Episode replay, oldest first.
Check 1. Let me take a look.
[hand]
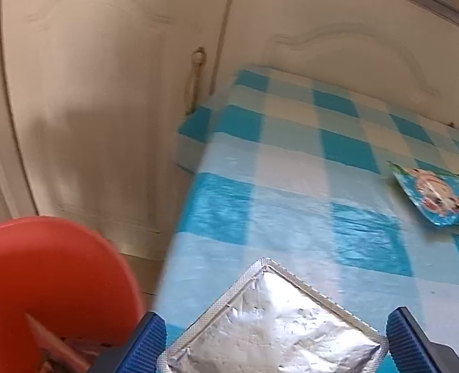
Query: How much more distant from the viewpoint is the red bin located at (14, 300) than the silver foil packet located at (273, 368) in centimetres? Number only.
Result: 19.1
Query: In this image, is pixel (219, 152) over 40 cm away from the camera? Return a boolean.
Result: False
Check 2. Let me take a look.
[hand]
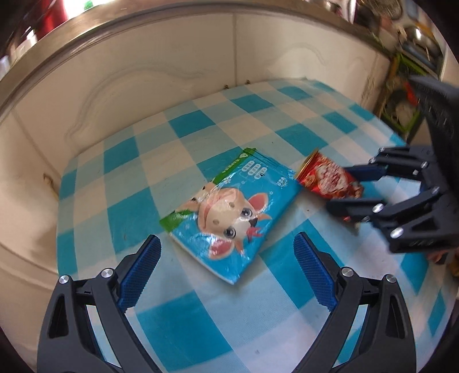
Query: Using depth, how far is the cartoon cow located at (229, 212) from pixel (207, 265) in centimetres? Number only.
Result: 4.5
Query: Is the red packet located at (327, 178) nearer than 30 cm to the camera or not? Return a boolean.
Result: True
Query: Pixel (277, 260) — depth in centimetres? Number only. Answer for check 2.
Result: 12.5
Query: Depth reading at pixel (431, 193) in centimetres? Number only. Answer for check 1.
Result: 24.4
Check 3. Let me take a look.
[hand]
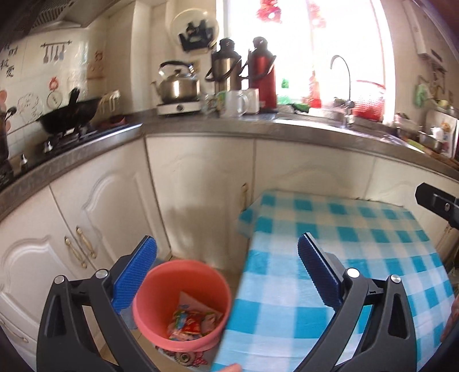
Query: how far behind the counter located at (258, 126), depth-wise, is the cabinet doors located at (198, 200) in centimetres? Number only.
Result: 21.2
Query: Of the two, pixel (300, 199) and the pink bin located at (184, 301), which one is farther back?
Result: pixel (300, 199)
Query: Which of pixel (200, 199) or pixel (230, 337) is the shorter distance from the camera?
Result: pixel (230, 337)
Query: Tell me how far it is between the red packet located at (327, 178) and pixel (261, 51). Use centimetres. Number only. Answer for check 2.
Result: 29.7
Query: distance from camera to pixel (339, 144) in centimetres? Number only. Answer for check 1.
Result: 29.7
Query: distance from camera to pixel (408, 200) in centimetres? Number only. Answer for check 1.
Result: 24.6
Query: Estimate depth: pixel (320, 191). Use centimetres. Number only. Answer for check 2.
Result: 14.1
